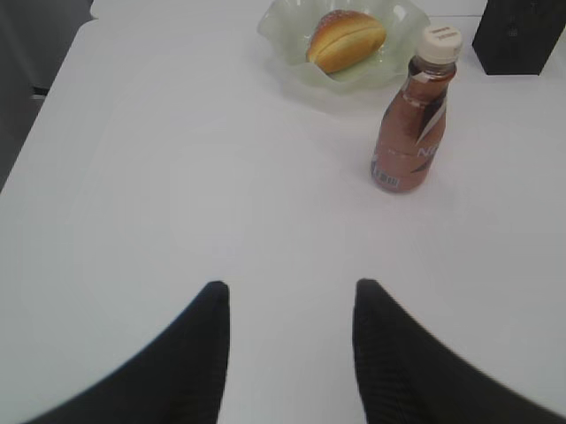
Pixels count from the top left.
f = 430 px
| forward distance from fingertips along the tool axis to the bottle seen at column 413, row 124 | 26.7 centimetres |
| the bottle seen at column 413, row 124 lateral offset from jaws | right by 10.6 centimetres |
